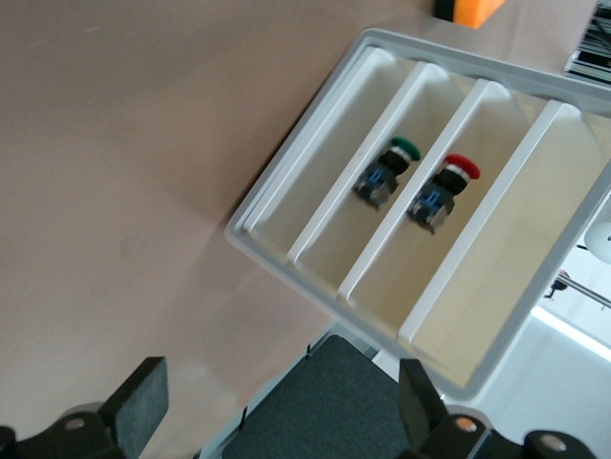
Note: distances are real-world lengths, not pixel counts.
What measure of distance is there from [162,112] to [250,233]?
0.16 metres

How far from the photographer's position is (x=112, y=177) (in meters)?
0.32

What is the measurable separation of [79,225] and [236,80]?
183mm

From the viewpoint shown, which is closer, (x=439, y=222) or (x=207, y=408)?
(x=439, y=222)

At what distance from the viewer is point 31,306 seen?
1.054 ft

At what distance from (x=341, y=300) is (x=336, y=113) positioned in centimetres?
21.2

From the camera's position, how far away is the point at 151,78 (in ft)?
0.98

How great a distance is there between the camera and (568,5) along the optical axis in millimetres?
924

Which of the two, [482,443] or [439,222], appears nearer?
[482,443]

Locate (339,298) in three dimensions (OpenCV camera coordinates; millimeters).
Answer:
(31, 63, 363)

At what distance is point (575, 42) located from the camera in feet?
3.71

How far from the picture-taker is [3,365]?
330 mm

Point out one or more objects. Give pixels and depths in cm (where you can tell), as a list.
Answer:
- red button [446, 191]: 38.1 cm
- shut second-from-top drawer [396, 257]

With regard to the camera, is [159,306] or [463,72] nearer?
[463,72]

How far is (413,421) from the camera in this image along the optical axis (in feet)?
0.42

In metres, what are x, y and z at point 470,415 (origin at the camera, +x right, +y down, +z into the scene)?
(0.045, 0.051, 0.106)

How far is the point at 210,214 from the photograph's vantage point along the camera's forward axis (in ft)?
1.37

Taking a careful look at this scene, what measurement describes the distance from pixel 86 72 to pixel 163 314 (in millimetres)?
269
